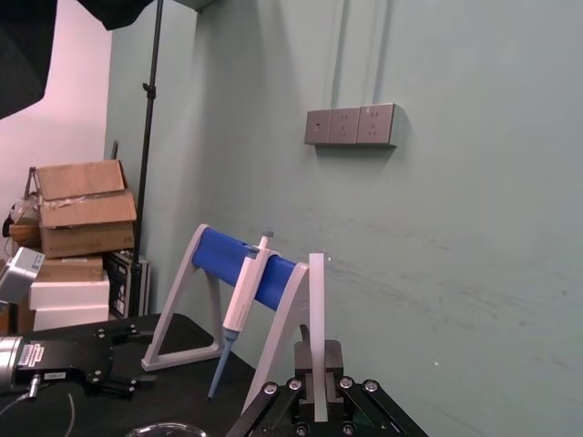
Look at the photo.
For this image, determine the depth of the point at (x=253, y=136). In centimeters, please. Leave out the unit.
115.7
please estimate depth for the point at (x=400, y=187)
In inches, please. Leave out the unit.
30.5
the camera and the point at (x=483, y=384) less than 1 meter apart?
yes
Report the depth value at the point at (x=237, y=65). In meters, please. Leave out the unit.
1.229
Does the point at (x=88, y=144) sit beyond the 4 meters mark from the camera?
no
